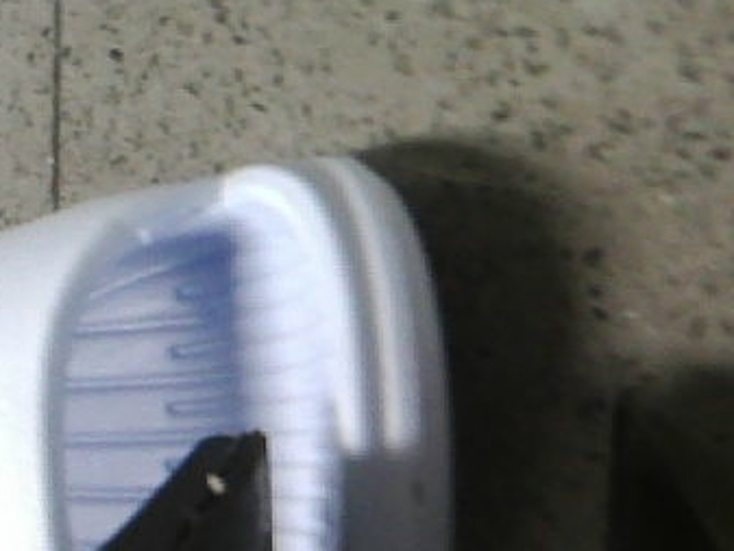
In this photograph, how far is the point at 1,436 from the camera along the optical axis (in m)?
0.14

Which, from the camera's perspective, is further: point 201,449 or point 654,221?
point 654,221

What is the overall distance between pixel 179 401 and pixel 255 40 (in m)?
0.07

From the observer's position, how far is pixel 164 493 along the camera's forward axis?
0.10 m

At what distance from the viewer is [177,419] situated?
0.15m

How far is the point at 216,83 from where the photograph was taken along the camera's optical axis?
19.1cm

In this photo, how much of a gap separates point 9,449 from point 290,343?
37 millimetres

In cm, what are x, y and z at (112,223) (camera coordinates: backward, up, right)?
(-14.3, 0.7, -3.4)

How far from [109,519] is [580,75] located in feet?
0.28

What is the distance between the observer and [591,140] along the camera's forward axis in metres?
0.14

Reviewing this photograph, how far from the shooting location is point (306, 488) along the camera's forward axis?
0.12 m

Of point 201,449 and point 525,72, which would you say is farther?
point 525,72

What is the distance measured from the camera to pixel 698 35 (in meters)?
0.13

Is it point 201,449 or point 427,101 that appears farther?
point 427,101

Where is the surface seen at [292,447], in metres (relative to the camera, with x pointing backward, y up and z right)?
(-0.131, -0.021, -0.009)

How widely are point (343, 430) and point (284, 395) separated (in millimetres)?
19

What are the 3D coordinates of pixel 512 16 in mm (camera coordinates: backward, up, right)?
(-150, 37, 21)

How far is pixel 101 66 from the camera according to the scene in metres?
0.21

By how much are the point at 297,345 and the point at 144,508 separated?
0.04 meters

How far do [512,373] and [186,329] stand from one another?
0.04m

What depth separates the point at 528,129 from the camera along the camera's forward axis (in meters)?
0.15

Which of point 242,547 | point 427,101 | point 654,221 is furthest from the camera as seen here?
point 427,101

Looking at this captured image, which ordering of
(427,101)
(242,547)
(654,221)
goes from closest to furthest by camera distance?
(242,547), (654,221), (427,101)
